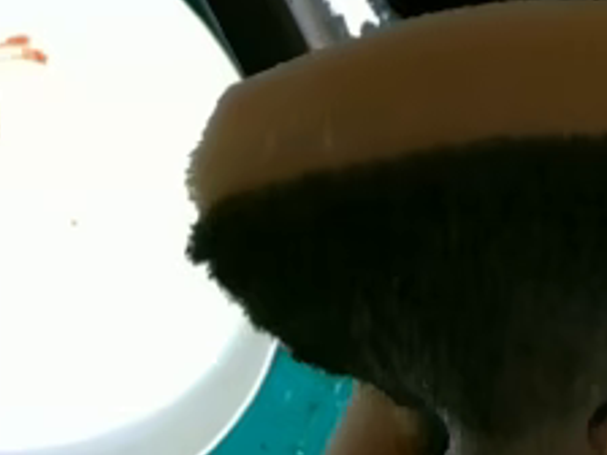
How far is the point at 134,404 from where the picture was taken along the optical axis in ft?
0.94

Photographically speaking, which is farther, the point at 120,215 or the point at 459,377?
the point at 120,215

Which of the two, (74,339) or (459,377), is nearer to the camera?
(459,377)

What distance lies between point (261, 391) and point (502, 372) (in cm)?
20.9

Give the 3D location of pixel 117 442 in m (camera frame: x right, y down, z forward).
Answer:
(-0.052, 0.064, 0.289)

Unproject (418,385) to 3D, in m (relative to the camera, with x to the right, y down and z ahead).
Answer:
(0.011, 0.014, 0.080)

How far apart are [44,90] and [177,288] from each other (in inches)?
2.55

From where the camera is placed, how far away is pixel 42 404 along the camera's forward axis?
11.49 inches

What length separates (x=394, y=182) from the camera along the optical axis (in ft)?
0.25

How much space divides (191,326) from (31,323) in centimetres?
4.6

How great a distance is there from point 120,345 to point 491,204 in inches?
8.64

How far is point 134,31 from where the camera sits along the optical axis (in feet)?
0.77

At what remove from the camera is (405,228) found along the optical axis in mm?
75

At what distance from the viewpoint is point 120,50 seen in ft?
0.79

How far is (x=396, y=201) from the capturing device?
0.07 metres

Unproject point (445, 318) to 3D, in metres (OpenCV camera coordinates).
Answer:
(0.012, 0.008, 0.076)

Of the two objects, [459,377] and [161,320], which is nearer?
[459,377]

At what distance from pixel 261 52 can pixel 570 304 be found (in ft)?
0.54

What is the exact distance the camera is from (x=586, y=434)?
0.08m

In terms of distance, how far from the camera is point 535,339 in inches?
2.93
